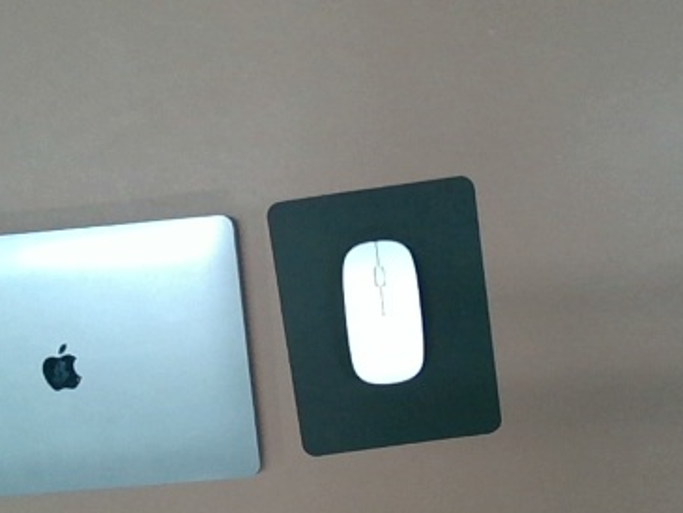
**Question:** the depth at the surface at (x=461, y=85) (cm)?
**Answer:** 57.2 cm.

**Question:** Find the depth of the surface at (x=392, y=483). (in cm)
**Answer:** 58.7 cm.

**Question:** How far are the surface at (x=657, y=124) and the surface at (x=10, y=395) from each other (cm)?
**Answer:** 55.9 cm.

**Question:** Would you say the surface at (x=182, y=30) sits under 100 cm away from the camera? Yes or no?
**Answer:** Yes.

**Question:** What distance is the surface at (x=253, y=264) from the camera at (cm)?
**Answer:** 58.2 cm.

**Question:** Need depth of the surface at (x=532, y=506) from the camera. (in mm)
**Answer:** 585 mm.

